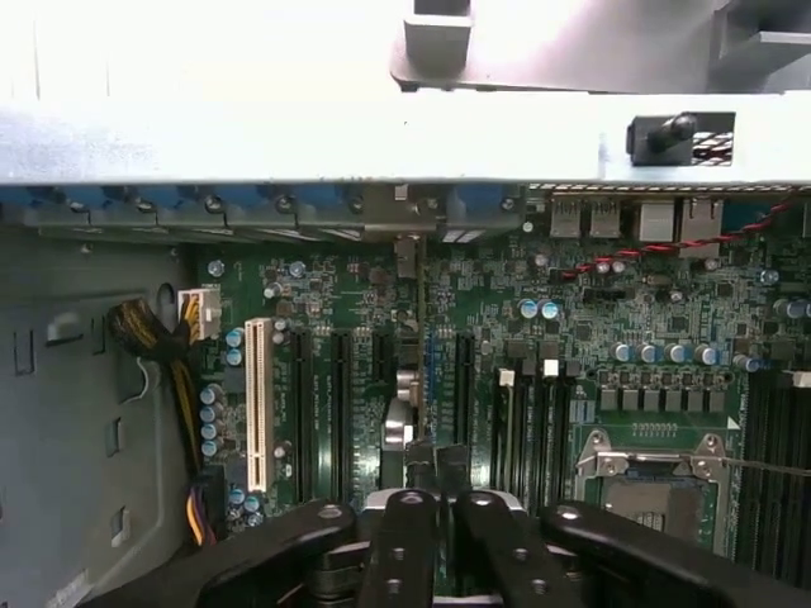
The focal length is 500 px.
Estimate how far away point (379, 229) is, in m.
0.135
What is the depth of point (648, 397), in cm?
23.7
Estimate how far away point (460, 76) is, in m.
0.250
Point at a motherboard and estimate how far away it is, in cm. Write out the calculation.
Position in the image: (589, 385)
Edge pixels: (201, 358), (750, 384)
Size in the image = sqrt((750 - 201)^2 + (384 - 358)^2) = 550 px
Real size ≈ 27.4 cm
Depth = focal length * real size / size in the image = 500 * 27.4 / 550 = 24.9 cm
